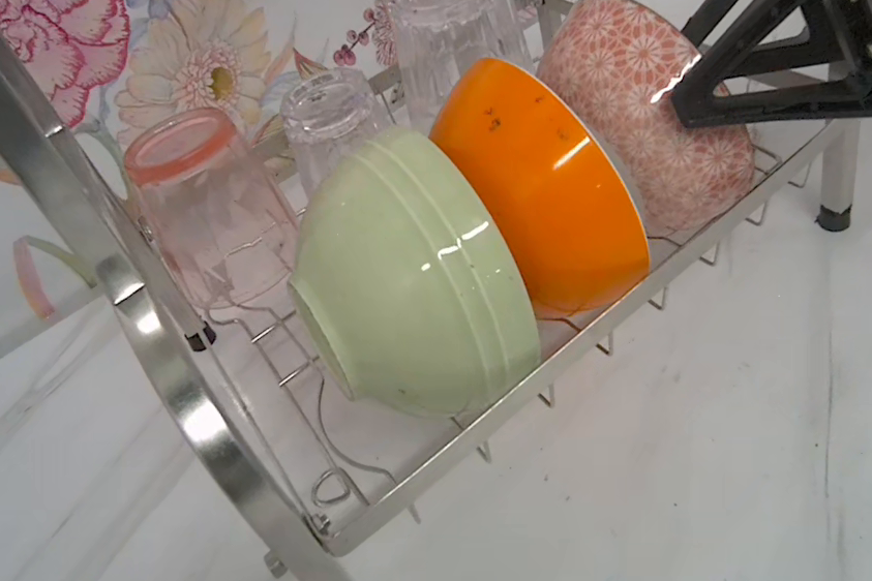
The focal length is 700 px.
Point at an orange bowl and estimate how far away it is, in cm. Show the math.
Position in the image: (539, 169)
Edge pixels: (472, 68), (612, 300)
Size in pixels = √((612 - 472)² + (300 - 68)²) = 271 px
Physical size ≈ 10.3 cm
Depth = focal length · physical size / size in pixels = 700 · 10.3 / 271 = 26.6 cm
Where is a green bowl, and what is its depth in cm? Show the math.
Position in the image: (408, 288)
Edge pixels: (336, 167), (476, 410)
Size in pixels = √((476 - 336)² + (410 - 167)²) = 280 px
Physical size ≈ 9.9 cm
Depth = focal length · physical size / size in pixels = 700 · 9.9 / 280 = 24.8 cm
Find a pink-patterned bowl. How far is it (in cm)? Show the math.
Position in the image: (614, 60)
Edge pixels: (575, 4), (721, 211)
Size in pixels = √((721 - 575)² + (211 - 4)²) = 253 px
Physical size ≈ 10.6 cm
Depth = focal length · physical size / size in pixels = 700 · 10.6 / 253 = 29.3 cm
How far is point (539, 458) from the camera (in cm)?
33.0
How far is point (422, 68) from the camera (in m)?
0.39
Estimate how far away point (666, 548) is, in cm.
28.7
